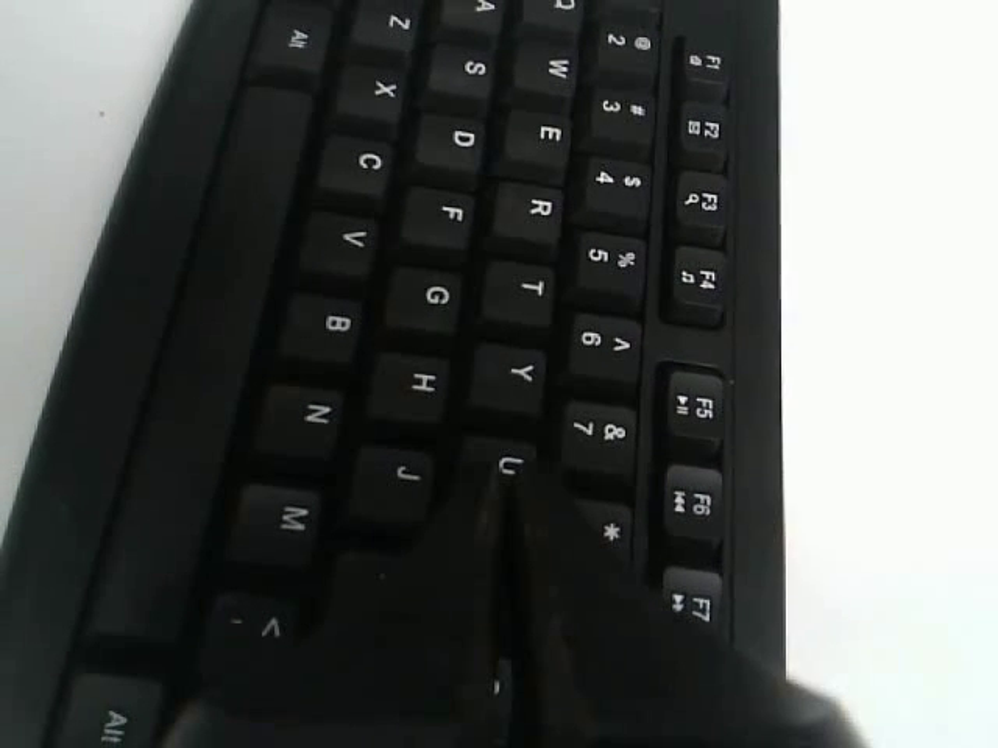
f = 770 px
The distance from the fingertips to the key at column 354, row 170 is 9 cm.
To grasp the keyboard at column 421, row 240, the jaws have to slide left.
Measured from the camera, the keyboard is 16 cm away.
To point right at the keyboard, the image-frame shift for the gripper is up.
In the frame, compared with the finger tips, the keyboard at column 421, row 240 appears higher.
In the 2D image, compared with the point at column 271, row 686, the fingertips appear higher.
